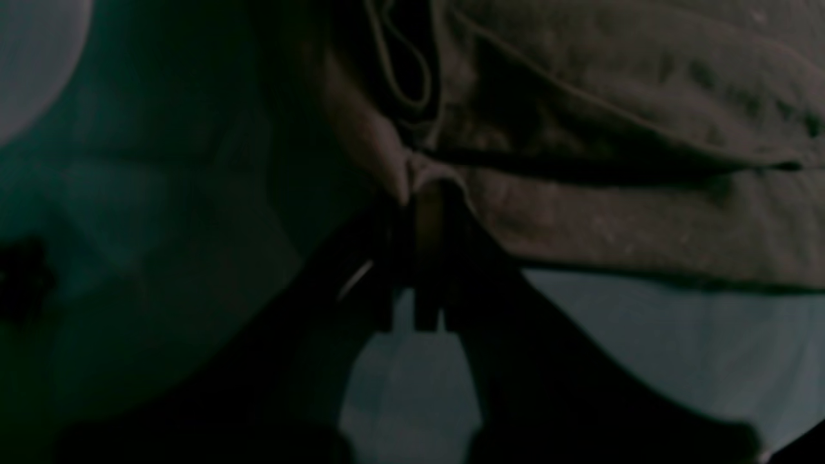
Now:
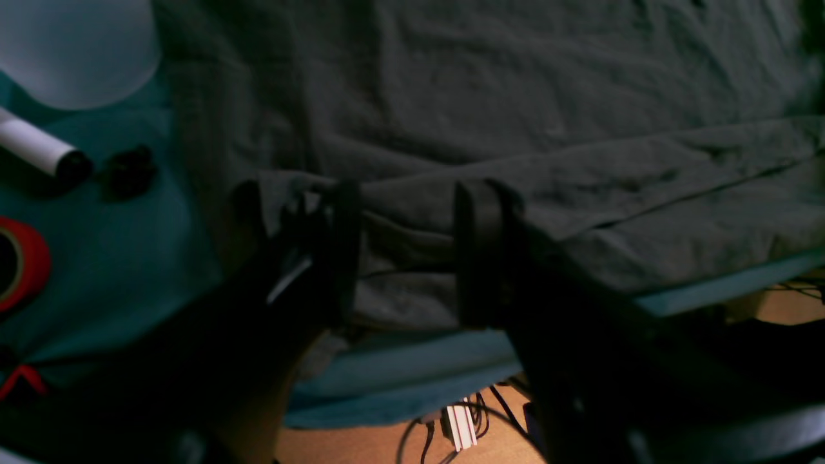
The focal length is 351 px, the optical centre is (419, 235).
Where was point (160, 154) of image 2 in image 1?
[60, 245]
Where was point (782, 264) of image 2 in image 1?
out of view
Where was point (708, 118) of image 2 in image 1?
out of view
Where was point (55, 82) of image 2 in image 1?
out of view
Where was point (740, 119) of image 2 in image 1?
out of view
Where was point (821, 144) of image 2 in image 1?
out of view
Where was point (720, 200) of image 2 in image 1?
out of view
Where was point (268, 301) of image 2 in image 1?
on the gripper
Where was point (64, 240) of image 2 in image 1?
out of view
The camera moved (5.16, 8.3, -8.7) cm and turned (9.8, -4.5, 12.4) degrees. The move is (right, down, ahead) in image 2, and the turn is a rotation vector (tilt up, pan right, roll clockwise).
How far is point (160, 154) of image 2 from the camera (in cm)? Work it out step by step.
Match in image 1: (60, 245)
Lens distortion: small
With the camera's turn undone = (60, 245) rotated by (-9.8, 4.5, -12.4) degrees = (117, 375)
Shift in y = 375 − 154 = 221 px
Pixels from centre = 375 − 235 = 140 px
Depth = (focal length × move down − pixels from centre × move ahead) ÷ shift = (351 × 8.3 − 140 × (-8.7)) ÷ 221 = (2913.3 − (-1218)) ÷ 221 = 4131.3 ÷ 221 = 18.7 cm
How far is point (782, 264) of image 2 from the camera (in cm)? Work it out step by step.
Match in image 1: out of view, so can't triangulate
Depth ≈ 25.6 cm
